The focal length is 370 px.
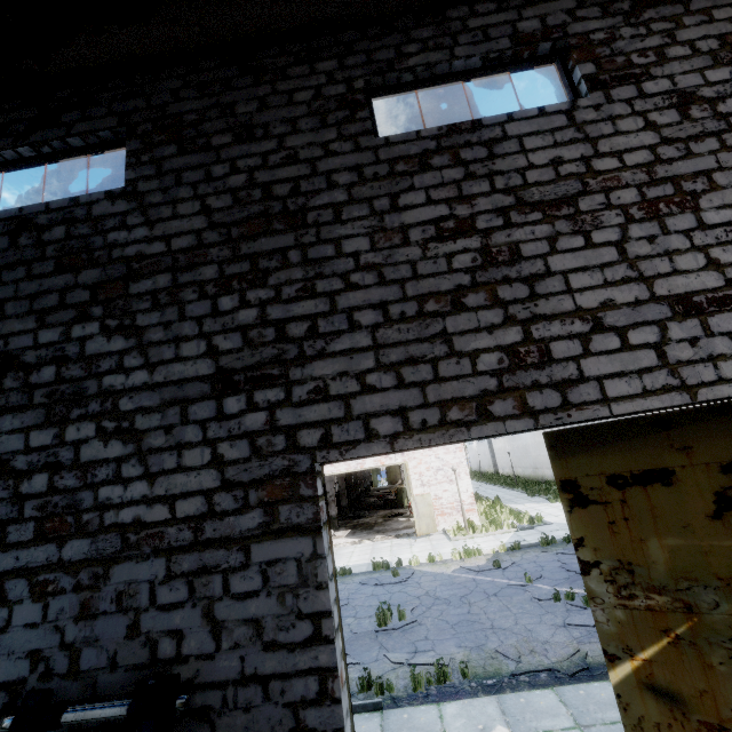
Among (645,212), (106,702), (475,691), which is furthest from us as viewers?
(475,691)

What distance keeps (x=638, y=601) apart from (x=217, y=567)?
5.09 metres

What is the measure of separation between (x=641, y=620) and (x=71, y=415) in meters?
7.36

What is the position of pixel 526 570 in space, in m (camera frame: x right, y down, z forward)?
(5.43, 6.89, 12.36)

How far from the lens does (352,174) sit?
4840 mm

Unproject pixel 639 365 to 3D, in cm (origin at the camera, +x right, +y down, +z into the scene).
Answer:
(295, -1, 394)

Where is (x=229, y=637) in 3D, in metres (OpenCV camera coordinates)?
(-1.34, 2.67, 3.59)

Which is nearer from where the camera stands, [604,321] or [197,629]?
[197,629]

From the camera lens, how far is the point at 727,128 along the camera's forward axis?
4.57 metres

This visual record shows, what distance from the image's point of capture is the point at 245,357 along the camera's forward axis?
431cm

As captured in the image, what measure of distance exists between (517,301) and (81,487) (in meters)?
5.35

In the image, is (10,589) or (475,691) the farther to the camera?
(475,691)

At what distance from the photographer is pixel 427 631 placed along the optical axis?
9.14 metres

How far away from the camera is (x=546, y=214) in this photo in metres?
4.47

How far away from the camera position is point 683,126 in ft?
15.2

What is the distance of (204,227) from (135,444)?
284cm

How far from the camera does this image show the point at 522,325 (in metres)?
4.15

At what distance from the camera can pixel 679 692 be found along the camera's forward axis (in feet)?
14.0

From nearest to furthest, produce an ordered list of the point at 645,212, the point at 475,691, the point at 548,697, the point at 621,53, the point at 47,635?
1. the point at 47,635
2. the point at 645,212
3. the point at 621,53
4. the point at 548,697
5. the point at 475,691

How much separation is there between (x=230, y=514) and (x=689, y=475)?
214 inches

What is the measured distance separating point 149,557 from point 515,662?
7.38 meters

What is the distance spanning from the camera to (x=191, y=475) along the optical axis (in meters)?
4.02

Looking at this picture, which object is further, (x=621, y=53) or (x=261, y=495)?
(x=621, y=53)
